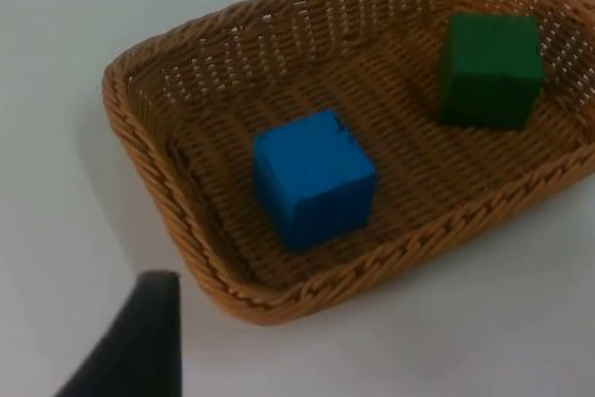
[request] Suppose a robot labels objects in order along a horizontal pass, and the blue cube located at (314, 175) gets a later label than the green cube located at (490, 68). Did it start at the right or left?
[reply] right
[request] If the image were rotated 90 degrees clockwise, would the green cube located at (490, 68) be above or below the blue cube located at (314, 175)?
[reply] below
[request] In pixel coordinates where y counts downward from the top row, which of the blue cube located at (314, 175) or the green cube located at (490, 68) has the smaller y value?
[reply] the green cube
